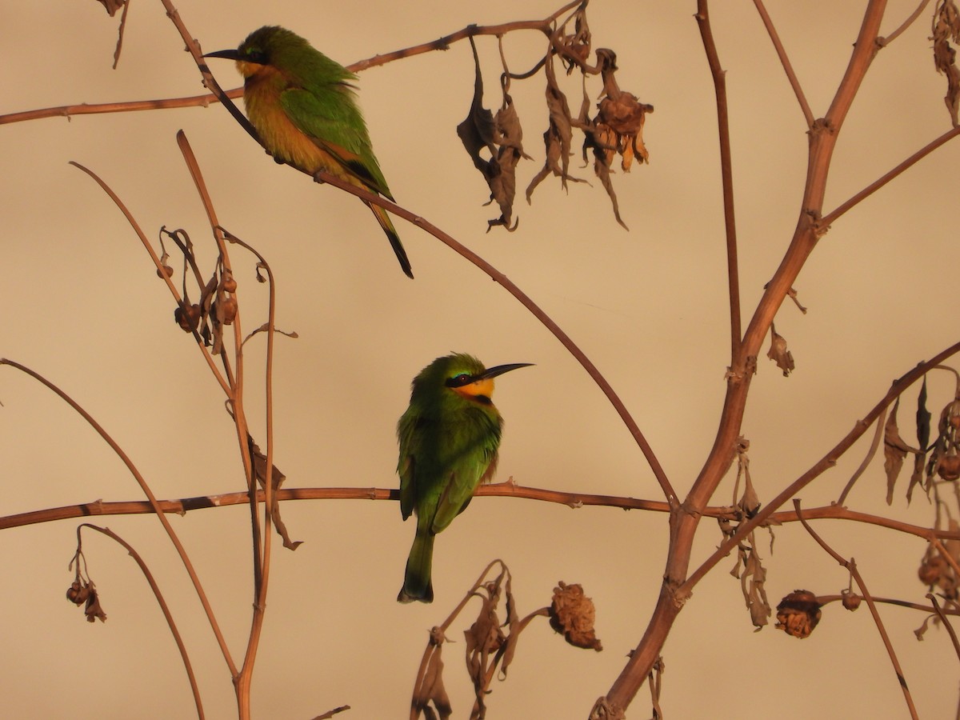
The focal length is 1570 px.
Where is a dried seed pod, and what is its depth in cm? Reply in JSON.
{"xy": [574, 616], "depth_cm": 70.3}
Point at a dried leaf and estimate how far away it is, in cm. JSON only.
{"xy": [490, 139], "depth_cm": 77.8}
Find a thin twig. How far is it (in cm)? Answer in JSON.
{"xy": [160, 272], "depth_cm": 70.0}
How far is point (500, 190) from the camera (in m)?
0.762
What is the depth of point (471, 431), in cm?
114.1
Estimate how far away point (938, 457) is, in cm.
70.8
